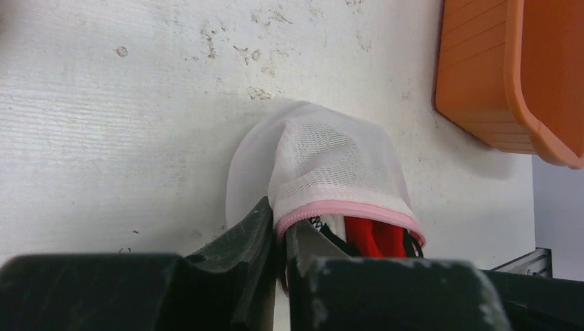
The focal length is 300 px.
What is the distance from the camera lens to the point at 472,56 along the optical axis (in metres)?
0.347

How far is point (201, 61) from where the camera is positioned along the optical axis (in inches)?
8.70

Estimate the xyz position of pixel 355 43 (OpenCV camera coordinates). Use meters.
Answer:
(0.070, -0.134, 0.317)

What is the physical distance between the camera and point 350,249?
0.154m

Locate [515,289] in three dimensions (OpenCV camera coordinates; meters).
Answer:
(0.109, 0.058, 0.142)

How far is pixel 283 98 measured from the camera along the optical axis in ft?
0.858

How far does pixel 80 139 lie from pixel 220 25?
0.129 meters

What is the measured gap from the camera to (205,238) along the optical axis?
0.219 m

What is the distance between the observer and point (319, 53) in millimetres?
287

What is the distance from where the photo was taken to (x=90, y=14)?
18.2 centimetres

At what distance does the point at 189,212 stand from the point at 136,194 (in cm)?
3.7

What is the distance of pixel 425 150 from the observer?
15.12 inches

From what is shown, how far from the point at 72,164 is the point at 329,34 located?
9.65 inches

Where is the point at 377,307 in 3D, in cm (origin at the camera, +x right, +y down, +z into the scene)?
(0.9, 1.4, 3.0)

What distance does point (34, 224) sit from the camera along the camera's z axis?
16.4cm

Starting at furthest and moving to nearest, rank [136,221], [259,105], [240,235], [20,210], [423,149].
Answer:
1. [423,149]
2. [259,105]
3. [136,221]
4. [20,210]
5. [240,235]

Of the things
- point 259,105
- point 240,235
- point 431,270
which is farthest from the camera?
point 259,105

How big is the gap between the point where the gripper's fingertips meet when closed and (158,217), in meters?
0.100

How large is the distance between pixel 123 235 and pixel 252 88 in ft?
0.470

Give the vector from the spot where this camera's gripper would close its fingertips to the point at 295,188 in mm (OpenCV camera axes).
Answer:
(7, -9, -32)

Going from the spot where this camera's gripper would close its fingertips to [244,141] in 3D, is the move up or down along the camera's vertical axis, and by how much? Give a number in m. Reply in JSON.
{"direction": "up", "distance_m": 0.037}

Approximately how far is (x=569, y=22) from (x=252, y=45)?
563 millimetres

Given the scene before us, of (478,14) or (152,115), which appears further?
(478,14)

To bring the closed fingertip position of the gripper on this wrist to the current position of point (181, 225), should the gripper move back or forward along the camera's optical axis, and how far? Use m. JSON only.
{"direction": "forward", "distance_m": 0.060}

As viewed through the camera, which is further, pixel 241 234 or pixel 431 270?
pixel 241 234

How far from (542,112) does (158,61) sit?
576 mm
